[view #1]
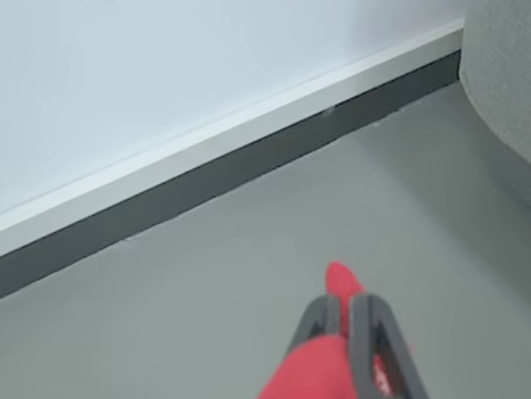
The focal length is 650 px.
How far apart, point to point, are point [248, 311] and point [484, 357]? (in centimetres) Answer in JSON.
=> {"estimate_cm": 18}
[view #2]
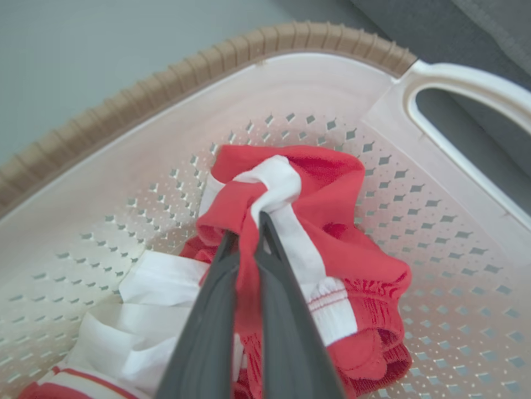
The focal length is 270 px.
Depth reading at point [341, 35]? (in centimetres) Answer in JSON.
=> {"estimate_cm": 13}
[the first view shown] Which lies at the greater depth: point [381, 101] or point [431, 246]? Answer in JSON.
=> {"estimate": "point [381, 101]"}
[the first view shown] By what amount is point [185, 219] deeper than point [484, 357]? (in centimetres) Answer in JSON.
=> {"estimate_cm": 9}
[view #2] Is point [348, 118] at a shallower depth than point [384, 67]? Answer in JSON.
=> {"estimate": false}
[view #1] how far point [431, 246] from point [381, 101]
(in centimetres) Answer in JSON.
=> {"estimate_cm": 15}
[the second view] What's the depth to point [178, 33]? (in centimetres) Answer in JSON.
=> {"estimate_cm": 27}
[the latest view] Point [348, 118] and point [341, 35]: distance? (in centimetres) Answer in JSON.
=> {"estimate_cm": 5}
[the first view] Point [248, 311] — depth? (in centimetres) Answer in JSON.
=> {"estimate_cm": 48}
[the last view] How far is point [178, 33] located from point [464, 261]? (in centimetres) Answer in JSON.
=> {"estimate_cm": 32}
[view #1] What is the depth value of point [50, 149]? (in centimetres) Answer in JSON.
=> {"estimate_cm": 46}
